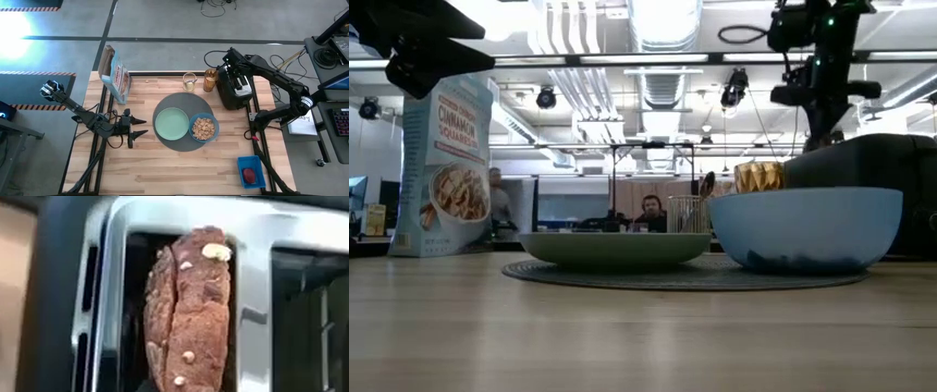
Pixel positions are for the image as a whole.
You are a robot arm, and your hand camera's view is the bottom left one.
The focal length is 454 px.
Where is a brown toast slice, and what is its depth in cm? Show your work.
Pixel: (189, 344)
Opposite edges: (149, 368), (224, 371)
Span in the image = sqrt((224 - 149)^2 + (371 - 368)^2) = 75 px
True span ≈ 1.6 cm
Depth = focal length * true span / span in the image = 454 * 1.6 / 75 = 9.7 cm
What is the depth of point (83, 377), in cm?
13.2
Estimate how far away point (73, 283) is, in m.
0.135
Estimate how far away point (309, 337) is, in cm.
15.9
